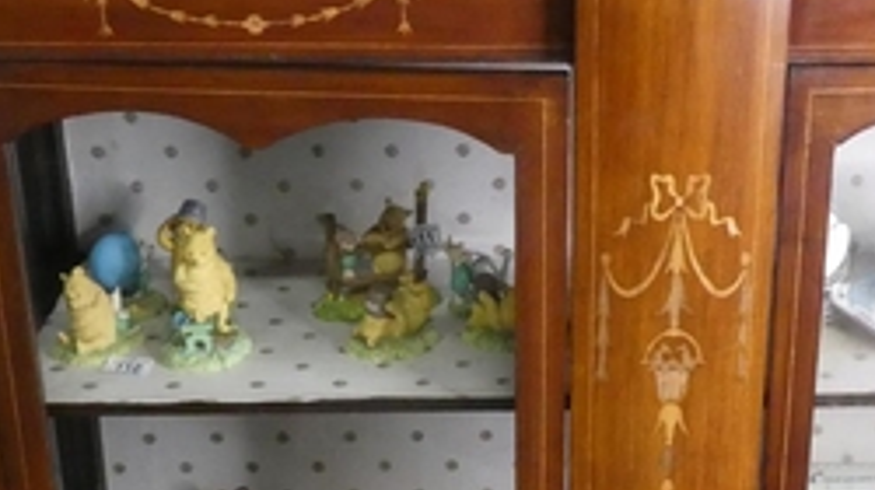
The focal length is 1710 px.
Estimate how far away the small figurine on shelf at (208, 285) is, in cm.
150.1
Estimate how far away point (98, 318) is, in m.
1.48
